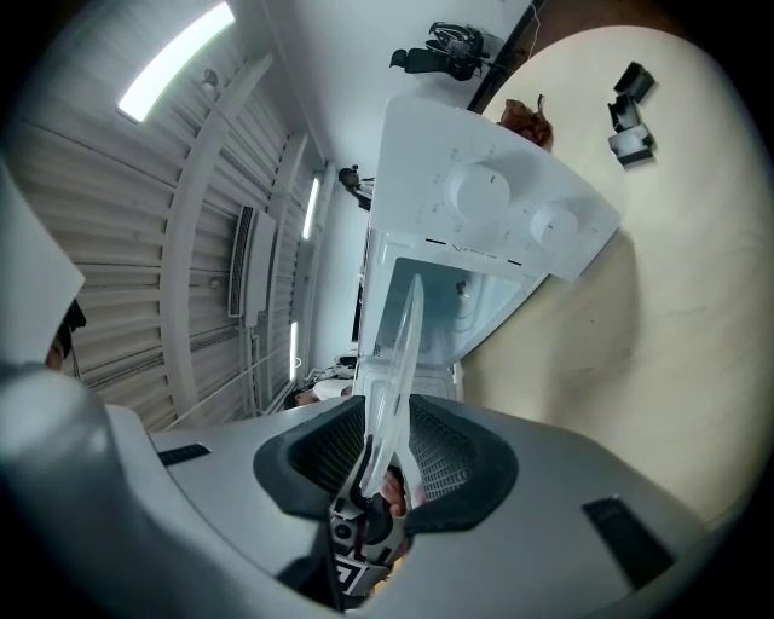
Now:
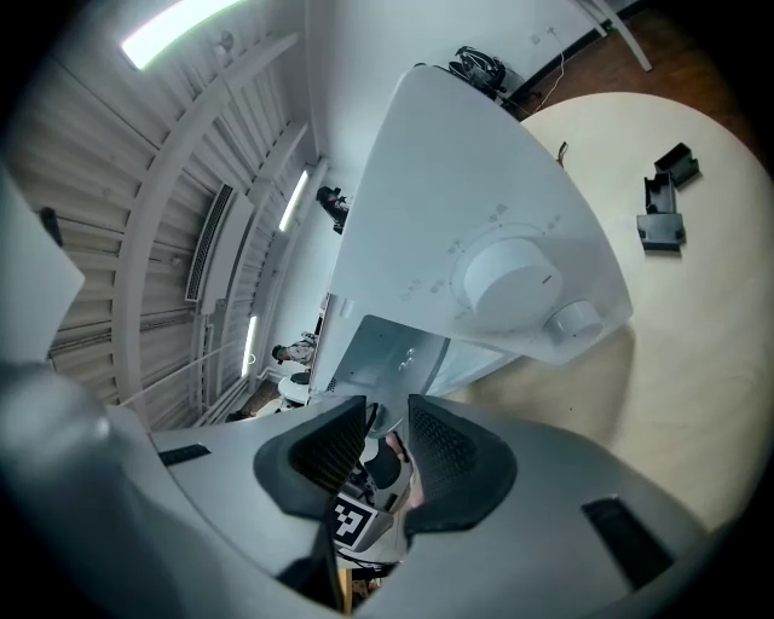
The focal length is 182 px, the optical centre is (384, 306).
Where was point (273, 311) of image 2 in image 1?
[311, 315]
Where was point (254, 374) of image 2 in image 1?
[301, 376]
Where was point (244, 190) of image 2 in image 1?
[263, 208]
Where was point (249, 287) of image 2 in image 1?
[285, 296]
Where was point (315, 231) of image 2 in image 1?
[336, 233]
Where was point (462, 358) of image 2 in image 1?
[489, 301]
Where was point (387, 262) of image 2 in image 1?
[402, 197]
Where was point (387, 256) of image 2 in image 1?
[401, 193]
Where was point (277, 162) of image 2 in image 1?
[287, 176]
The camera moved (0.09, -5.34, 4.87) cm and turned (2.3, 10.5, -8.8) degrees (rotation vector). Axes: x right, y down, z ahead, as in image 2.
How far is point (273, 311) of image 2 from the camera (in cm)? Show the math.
In image 1: (311, 315)
Lens distortion: too large to triangulate
Depth by eye ≈ 379.4 cm
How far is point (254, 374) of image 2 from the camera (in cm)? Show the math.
In image 1: (301, 376)
Lens distortion: too large to triangulate
Depth by eye ≈ 352.0 cm
